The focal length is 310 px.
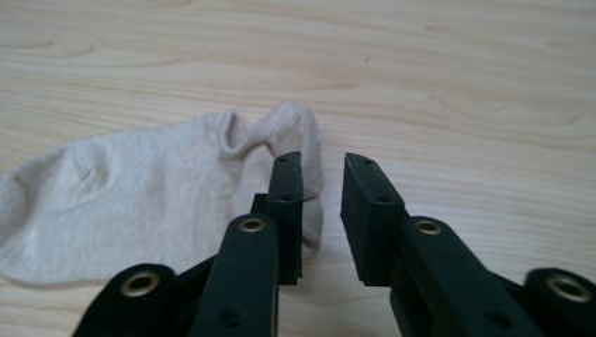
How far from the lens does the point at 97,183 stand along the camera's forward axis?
6.14 inches

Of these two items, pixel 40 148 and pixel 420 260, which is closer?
pixel 420 260

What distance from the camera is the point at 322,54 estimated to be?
19.6cm

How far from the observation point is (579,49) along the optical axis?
19.0 centimetres

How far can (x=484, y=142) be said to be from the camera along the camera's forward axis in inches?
6.27

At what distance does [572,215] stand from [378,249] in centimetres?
12.3

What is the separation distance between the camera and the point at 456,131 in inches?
6.43

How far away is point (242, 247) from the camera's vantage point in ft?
0.207

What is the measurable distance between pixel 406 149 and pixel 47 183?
185mm

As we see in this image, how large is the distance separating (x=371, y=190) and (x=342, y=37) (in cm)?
15.6

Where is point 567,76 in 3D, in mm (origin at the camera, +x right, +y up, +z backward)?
(160, 54, -180)

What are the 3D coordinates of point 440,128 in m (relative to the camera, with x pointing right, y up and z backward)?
(0.077, 0.021, -0.165)

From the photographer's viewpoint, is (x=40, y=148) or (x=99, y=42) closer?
(x=40, y=148)

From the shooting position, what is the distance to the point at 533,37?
197mm

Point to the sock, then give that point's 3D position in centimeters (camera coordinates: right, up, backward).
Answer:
[141, 195], at (-7.7, -1.4, -15.1)

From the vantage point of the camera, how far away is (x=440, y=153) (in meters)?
0.157

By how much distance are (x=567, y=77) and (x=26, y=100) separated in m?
0.326

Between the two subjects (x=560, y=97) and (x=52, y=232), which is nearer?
(x=52, y=232)
